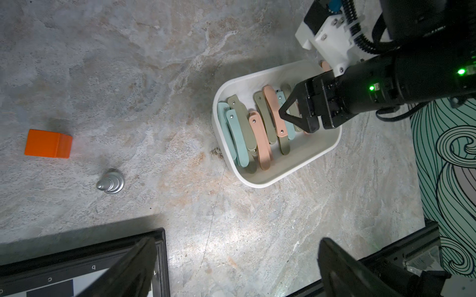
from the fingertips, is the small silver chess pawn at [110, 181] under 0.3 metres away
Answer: Yes.
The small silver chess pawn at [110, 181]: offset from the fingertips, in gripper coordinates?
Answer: Left 0.159 metres, down 0.040 metres, forward 0.112 metres.
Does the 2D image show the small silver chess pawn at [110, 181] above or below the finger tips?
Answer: Above.
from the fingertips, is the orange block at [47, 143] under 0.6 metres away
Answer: Yes.
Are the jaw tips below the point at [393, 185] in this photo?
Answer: Yes.
